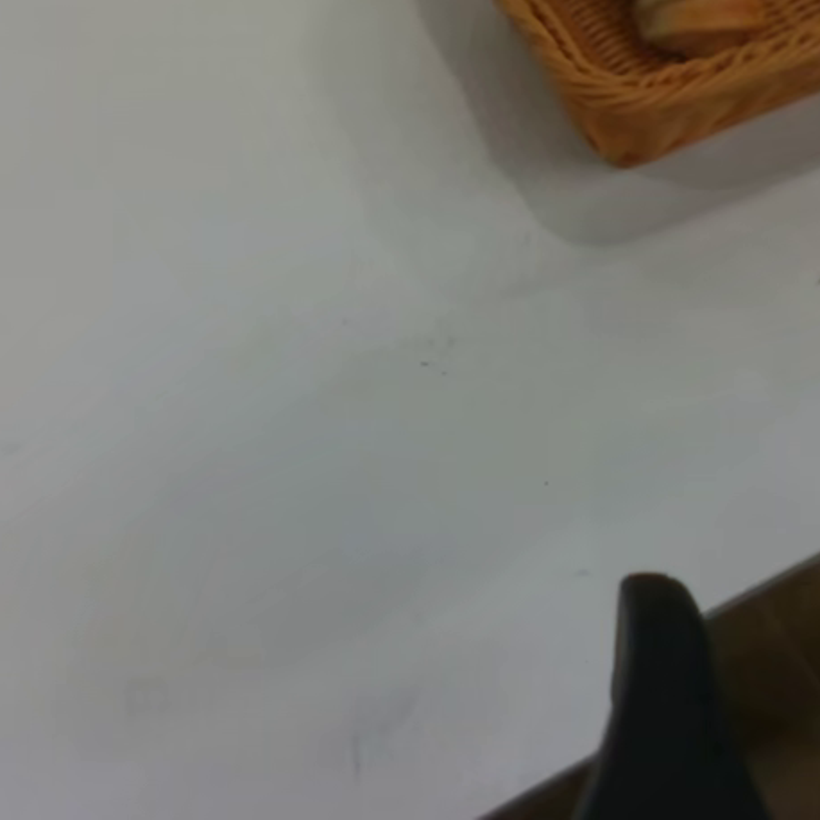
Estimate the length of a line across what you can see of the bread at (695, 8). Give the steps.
True span ≈ 6.0 cm
Edge pixels: (632, 8), (763, 8)
Span in pixels = 763 - 632 = 131 px
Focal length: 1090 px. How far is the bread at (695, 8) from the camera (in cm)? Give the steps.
Depth = focal length * true span / span in pixels = 1090 * 6.0 / 131 = 49.9 cm
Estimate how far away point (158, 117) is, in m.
0.535
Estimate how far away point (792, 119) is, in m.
0.525
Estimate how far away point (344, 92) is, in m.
0.539
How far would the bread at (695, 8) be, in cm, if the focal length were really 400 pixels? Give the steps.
Depth = focal length * true span / span in pixels = 400 * 6.0 / 131 = 18.3 cm
